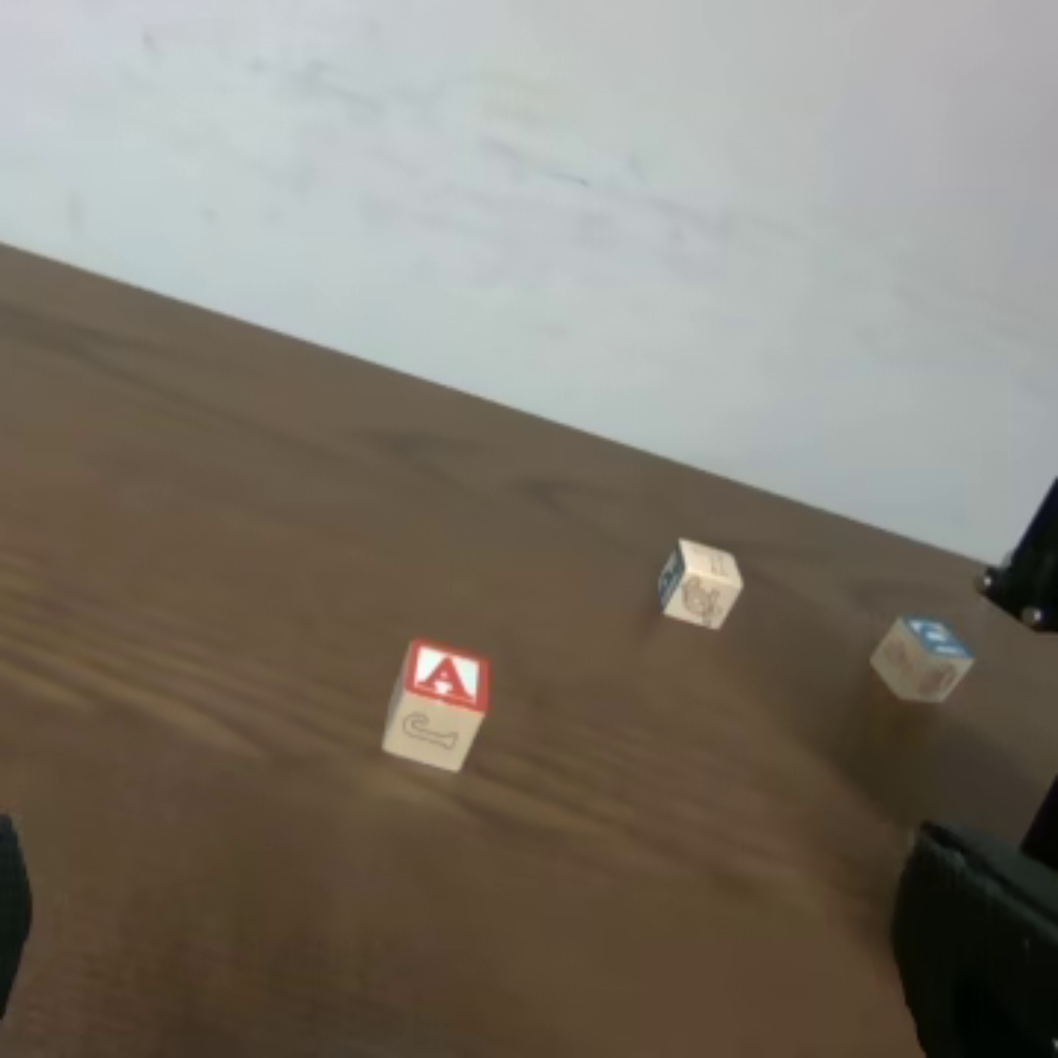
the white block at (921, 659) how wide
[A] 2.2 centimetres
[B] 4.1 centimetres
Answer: B
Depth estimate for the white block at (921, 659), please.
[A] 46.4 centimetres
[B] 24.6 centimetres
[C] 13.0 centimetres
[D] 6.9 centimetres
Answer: A
